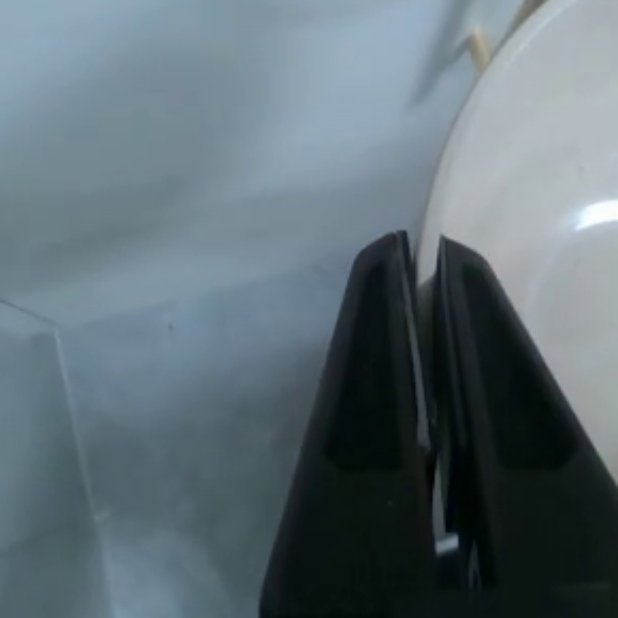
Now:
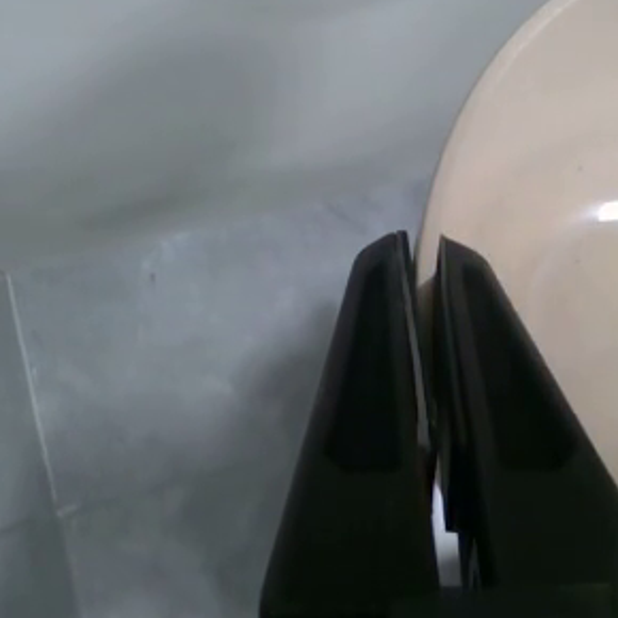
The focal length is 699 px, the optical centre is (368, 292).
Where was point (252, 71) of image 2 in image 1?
[257, 213]
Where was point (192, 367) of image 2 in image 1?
[202, 399]
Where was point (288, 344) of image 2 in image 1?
[278, 380]
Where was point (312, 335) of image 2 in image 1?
[296, 373]
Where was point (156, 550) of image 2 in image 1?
[173, 545]
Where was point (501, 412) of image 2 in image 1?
on the gripper
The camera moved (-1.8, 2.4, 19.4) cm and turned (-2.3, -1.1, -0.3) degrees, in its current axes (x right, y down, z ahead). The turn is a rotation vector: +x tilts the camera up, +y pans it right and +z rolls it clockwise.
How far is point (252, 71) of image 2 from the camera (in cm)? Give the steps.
Same point in image 1: (257, 213)
Lens distortion: small
With the camera's turn undone = (257, 213) rotated by (2.3, 1.1, 0.3) degrees = (271, 184)
Parallax in y = 184 - 71 = 113 px
Pixels from centre = 184 - 292 = -108 px
Depth = (focal length * move down - pixels from centre * move ahead) / parallax = (699 * 2.4 - (-108) * 19.4) / 113 = (1677.6 - (-2095.2)) / 113 = 3772.8 / 113 = 33.4 cm
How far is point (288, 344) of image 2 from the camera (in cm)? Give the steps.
Same point in image 1: (278, 380)
Lens distortion: small
With the camera's turn undone = (278, 380) rotated by (2.3, 1.1, 0.3) degrees = (292, 351)
Parallax in y = 351 - 344 = 7 px, too small to triangulate
Depth: about 70.0 cm
